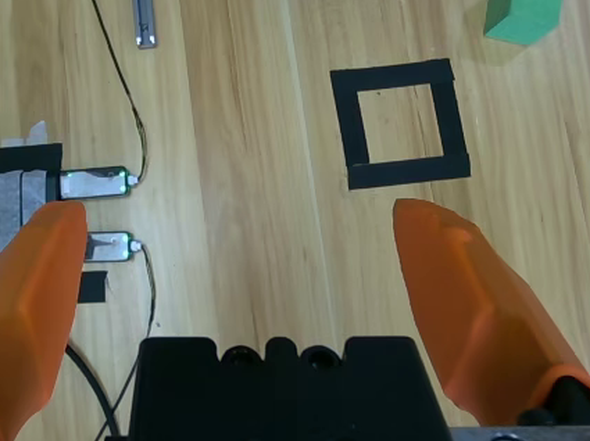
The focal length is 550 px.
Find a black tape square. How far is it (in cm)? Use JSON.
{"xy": [397, 121], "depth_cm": 45.1}
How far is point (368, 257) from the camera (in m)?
0.43
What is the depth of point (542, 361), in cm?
9.4
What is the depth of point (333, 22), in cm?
46.2
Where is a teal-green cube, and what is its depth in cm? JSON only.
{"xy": [524, 7], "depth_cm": 42.2}
